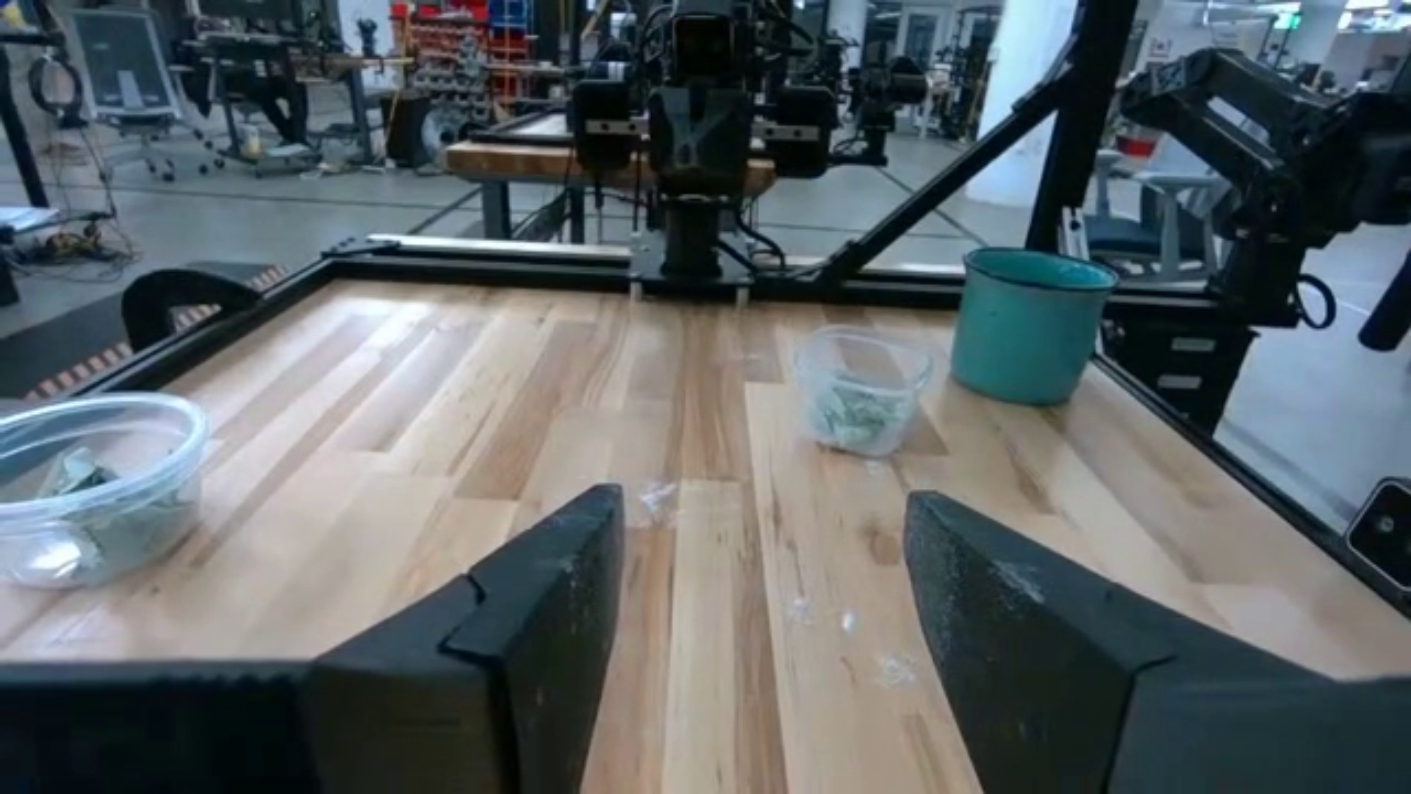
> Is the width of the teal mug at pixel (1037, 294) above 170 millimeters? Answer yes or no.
No
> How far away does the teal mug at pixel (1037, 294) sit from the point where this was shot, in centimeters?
Its depth is about 50.6 centimeters.
